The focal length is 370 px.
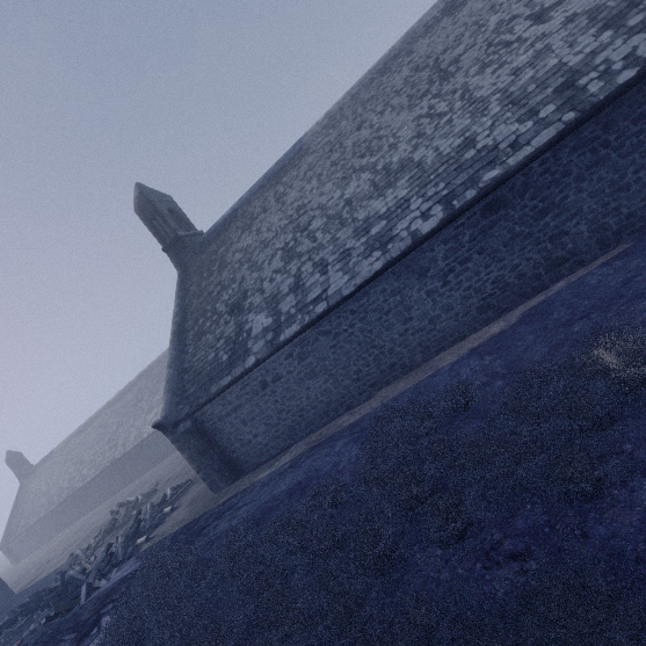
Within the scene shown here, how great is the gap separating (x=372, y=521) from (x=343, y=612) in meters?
1.20

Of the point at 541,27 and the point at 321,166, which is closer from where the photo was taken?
the point at 541,27

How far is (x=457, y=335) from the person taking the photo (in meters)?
9.77

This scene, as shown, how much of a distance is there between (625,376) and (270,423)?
10.2 m

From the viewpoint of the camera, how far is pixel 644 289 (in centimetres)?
599

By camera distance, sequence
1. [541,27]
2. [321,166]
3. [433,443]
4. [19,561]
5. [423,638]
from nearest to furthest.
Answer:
1. [423,638]
2. [433,443]
3. [541,27]
4. [321,166]
5. [19,561]

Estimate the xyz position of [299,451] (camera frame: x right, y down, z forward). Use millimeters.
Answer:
(-662, 3774, 11178)

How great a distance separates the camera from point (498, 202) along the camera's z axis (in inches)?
336

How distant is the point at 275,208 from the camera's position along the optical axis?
14637mm

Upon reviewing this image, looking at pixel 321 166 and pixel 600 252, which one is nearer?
pixel 600 252

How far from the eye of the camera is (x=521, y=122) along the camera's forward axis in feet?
27.6

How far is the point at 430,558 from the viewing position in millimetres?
4434

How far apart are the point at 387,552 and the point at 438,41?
1481 centimetres

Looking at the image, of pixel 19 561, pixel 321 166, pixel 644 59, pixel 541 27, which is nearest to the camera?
pixel 644 59

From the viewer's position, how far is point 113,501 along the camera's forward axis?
36.6 meters

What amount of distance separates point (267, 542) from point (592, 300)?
7.38m

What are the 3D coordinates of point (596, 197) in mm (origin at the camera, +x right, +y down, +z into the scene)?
(6147, -2822, 7938)

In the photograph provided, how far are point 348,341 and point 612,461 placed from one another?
7.56 m

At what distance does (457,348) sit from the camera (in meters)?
9.54

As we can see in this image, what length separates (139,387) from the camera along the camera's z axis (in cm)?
4290

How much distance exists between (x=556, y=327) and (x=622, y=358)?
260 cm

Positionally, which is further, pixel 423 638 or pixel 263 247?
pixel 263 247

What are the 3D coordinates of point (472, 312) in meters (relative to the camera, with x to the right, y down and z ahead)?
(3.91, -0.29, 9.48)
